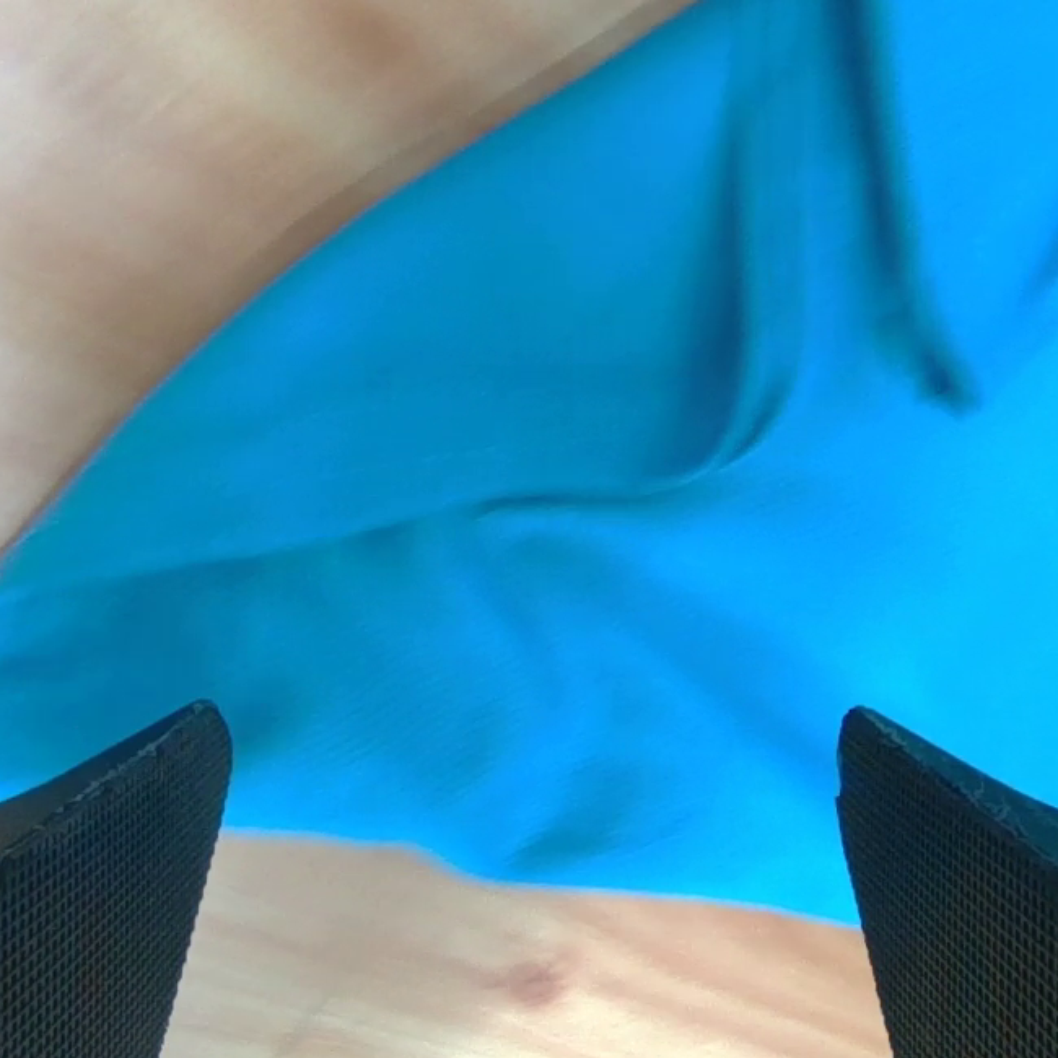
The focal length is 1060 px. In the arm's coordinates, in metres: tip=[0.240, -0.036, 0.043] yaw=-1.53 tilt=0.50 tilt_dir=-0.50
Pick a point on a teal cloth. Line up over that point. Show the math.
Teal cloth: pixel (554, 510)
Going straight down, the gripper lands at: (476, 624)
Offset right in the image ≈ 0.013 m
Offset up in the image ≈ 0.020 m
Image right, in the arm's axes = (cos(yaw), sin(yaw)) = (cos(-1.53), sin(-1.53)) = (0.041, -0.999)
Image up, in the arm's axes = (-sin(yaw), cos(yaw)) = (0.999, 0.041)
Move = offset right * image right + offset up * image up = 0.013 * (0.041, -0.999) + 0.020 * (0.999, 0.041) = (0.021, -0.012) m
Target = tip + move = (0.240, -0.036) + (0.021, -0.012) = (0.261, -0.048) m
Length of the move = sqrt(0.021^2 + (-0.012)^2) = 0.024 m
Lined up before moving (within 0.02 m)? 0.024 >= 0.02, so no
